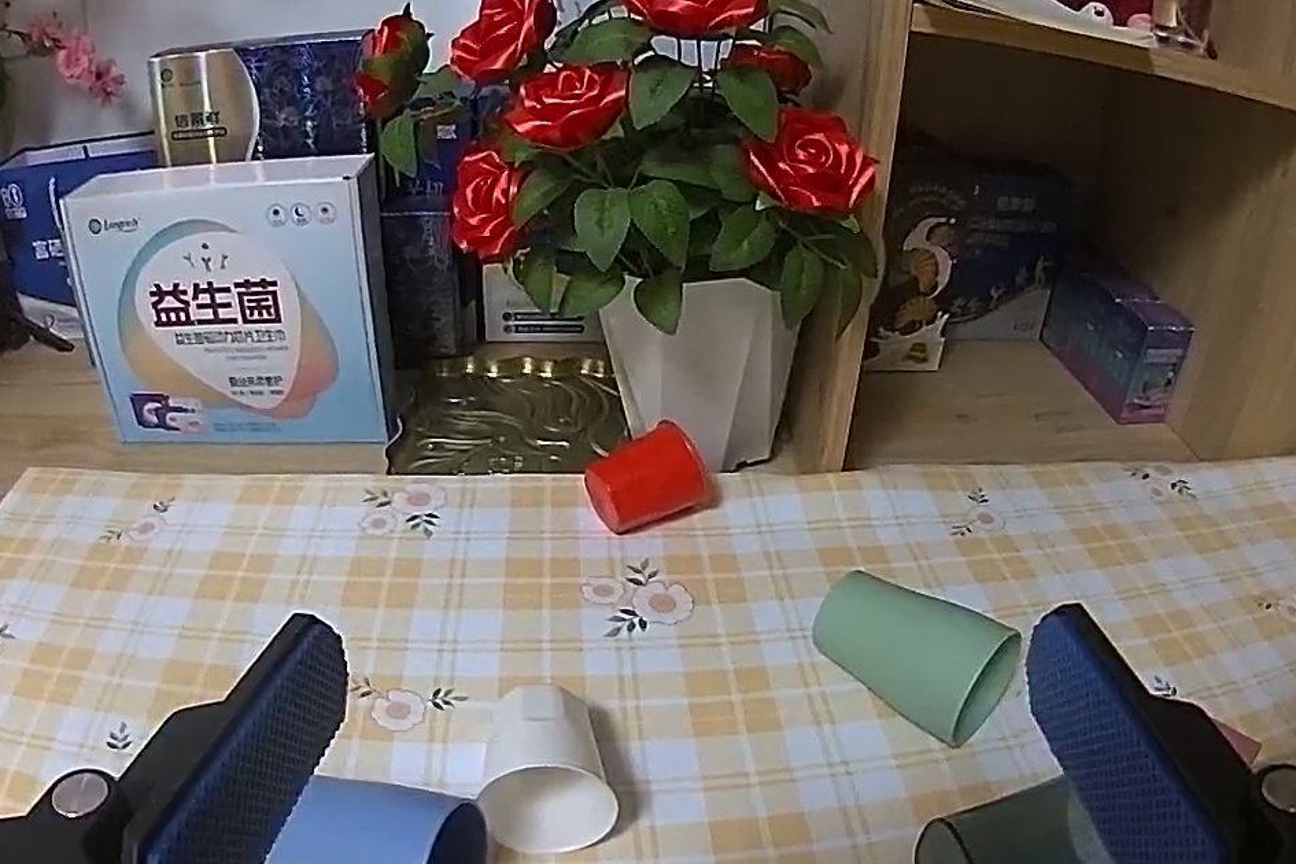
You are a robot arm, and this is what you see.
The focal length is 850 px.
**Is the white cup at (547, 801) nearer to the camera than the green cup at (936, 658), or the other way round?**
the white cup

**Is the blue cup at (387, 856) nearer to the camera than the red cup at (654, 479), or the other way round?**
the blue cup

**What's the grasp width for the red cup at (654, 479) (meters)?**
About 0.079 meters.

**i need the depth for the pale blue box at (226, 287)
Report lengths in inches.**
Maybe 23.6 inches.

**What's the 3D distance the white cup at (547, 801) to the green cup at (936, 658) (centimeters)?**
Around 20.5 centimeters, point to point.

